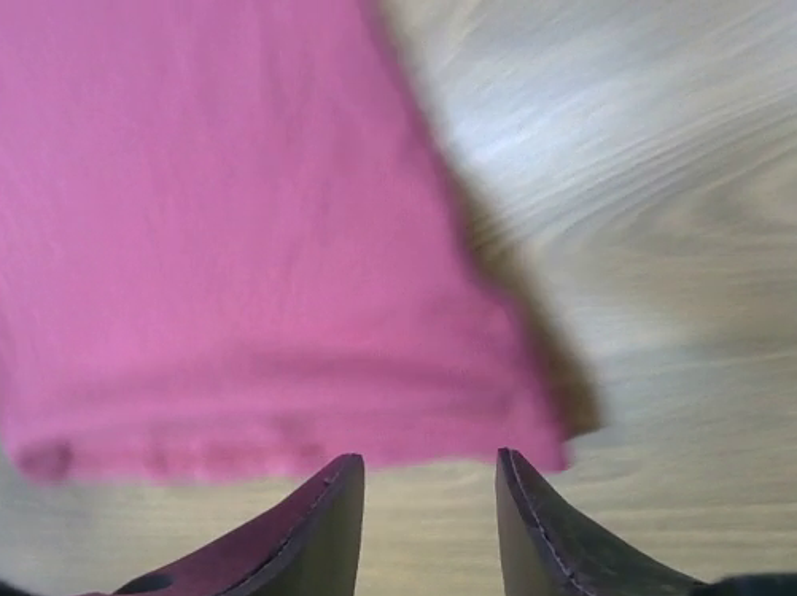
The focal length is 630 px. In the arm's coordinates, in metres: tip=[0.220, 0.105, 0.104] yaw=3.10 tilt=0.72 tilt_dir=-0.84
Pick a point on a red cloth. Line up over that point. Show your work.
Red cloth: pixel (198, 223)
Going straight down, the gripper lands at: (558, 365)
Offset right in the image ≈ -0.169 m
Offset up in the image ≈ 0.038 m
Image right, in the arm's axes = (cos(yaw), sin(yaw)) = (cos(3.10), sin(3.10)) = (-0.999, 0.042)
Image up, in the arm's axes = (-sin(yaw), cos(yaw)) = (-0.042, -0.999)
Move = offset right × image right + offset up × image up = -0.169 × (-0.999, 0.042) + 0.038 × (-0.042, -0.999) = (0.167, -0.045) m
Goal = tip + move = (0.220, 0.105) + (0.167, -0.045) = (0.387, 0.060) m
Length of the move = √(0.167² + (-0.045)²) = 0.173 m
Lined up to begin with (within 0.02 m)? 0.173 ≥ 0.02, so no
